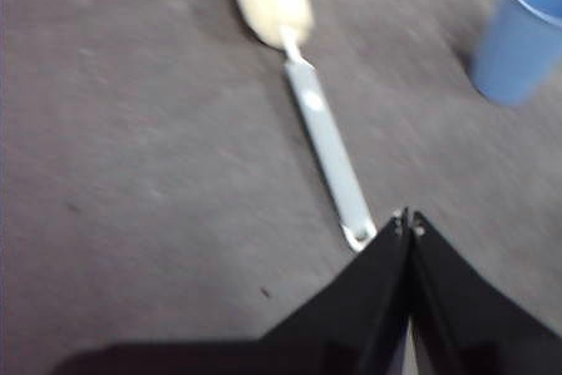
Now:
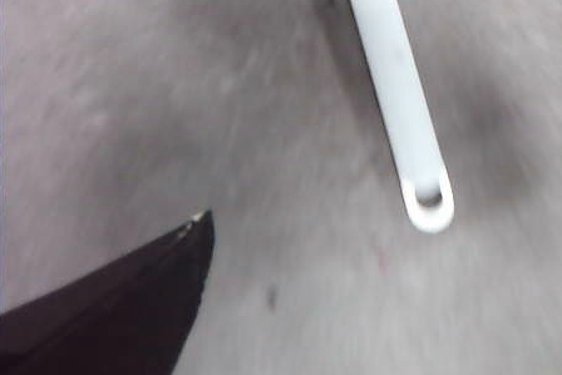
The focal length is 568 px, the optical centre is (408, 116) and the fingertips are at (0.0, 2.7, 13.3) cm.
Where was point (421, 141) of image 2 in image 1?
[356, 206]
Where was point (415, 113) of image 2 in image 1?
[352, 191]
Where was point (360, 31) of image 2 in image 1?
[317, 152]
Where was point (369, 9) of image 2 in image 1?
[323, 139]
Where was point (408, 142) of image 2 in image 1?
[348, 207]
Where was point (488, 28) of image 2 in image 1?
[389, 157]
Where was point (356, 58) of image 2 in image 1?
[314, 168]
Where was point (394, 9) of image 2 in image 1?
[338, 140]
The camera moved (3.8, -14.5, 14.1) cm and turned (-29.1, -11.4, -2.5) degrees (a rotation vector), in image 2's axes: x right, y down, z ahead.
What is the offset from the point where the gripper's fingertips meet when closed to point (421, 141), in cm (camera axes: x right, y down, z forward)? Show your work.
Same point in image 1: (356, 206)
Lens distortion: small
Without the rotation = (356, 206) rotated by (29.1, 11.4, 2.5) degrees = (475, -93)
Parallax in y = -93 − 141 = -234 px
Pixels from centre = -93 − 116 = -209 px
Depth = (focal length × move down − pixels from centre × move ahead) ÷ parallax = (568 × (-14.5) − (-209) × 14.1) ÷ (-234) = (-8236 − (-2946.9)) ÷ (-234) = -5289.1 ÷ (-234) = 22.6 cm
Right of the camera = (x − centre x) × depth ÷ focal length = (421 − 408) × 22.6 ÷ 568 = 0.5 cm
Down from the camera = (y − centre y) × depth ÷ focal length = (141 − 116) × 22.6 ÷ 568 = 1.0 cm
Offset = (right, down, depth) − fingertips = (0.5, 1.0, 22.6) − (0.0, 2.7, 13.3) = (0.5, -1.7, 9.3) cm
Between the fingers? no
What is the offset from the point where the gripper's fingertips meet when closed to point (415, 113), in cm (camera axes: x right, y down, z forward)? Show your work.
Same point in image 1: (352, 191)
Lens distortion: small
Without the rotation = (352, 191) rotated by (29.1, 11.4, 2.5) degrees = (471, -110)
Parallax in y = -110 − 113 = -223 px
Pixels from centre = -110 − 116 = -226 px
Depth = (focal length × move down − pixels from centre × move ahead) ÷ parallax = (568 × (-14.5) − (-226) × 14.1) ÷ (-223) = (-8236 − (-3186.6)) ÷ (-223) = -5049.4 ÷ (-223) = 22.6 cm
Right of the camera = (x − centre x) × depth ÷ focal length = (415 − 408) × 22.6 ÷ 568 = 0.3 cm
Down from the camera = (y − centre y) × depth ÷ focal length = (113 − 116) × 22.6 ÷ 568 = -0.1 cm
Offset = (right, down, depth) − fingertips = (0.3, -0.1, 22.6) − (0.0, 2.7, 13.3) = (0.3, -2.8, 9.3) cm
Between the fingers? no
